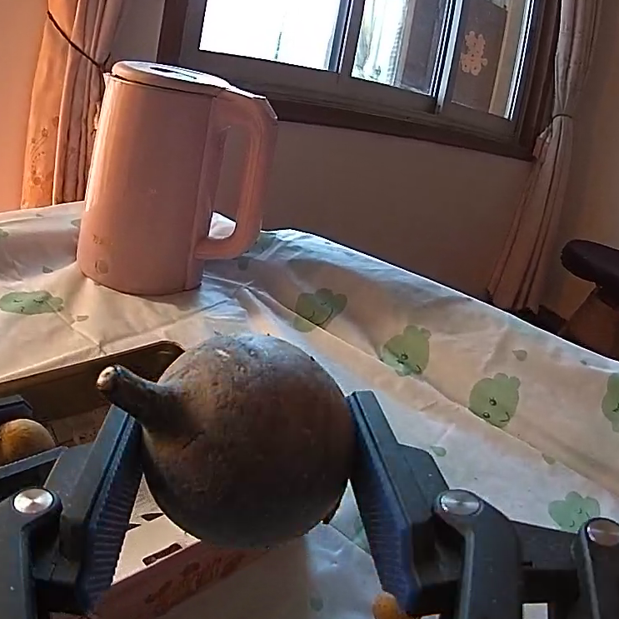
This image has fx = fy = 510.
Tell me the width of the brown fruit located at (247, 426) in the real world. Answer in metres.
0.044 m.
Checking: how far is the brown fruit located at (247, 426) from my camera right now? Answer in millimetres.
95 mm.
